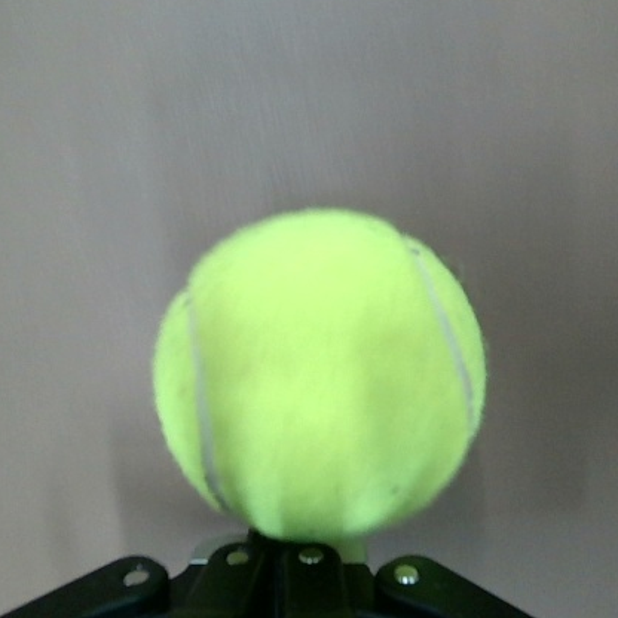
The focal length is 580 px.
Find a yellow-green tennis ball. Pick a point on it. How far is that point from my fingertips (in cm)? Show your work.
Where the fingertips would meet: at (287, 510), depth ≈ 16.4 cm
Yellow-green tennis ball: at (321, 352), depth ≈ 13.1 cm
Forward = object depth - fingertip depth = 13.1 - 16.4 = -3.3 cm
Right of the fingertips ≈ 1.0 cm
Down from the fingertips ≈ -4.9 cm
Straight-line distance = √(forward² + right² + down²) = √((-3.3)² + 1.0² + (-4.9)²) = 6.0 cm
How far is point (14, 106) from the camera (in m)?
0.147
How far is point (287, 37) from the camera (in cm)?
13.9
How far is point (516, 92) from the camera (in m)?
0.137
